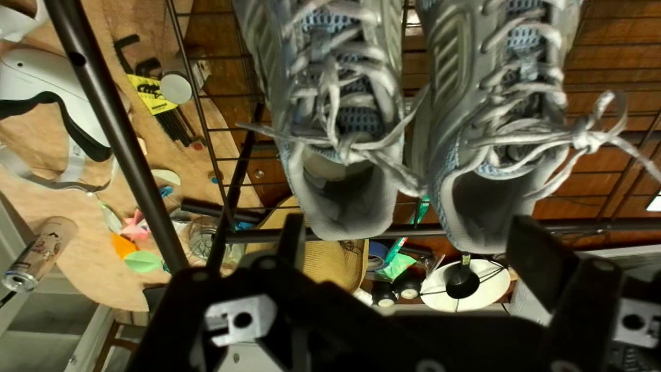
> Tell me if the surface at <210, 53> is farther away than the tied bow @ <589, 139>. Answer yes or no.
Yes.
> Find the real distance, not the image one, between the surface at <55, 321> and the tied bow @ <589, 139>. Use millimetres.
2405
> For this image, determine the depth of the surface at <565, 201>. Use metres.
0.768
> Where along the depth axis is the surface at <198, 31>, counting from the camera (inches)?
21.4
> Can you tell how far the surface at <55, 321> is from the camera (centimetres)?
191.1
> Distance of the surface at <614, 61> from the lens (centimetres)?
57.3
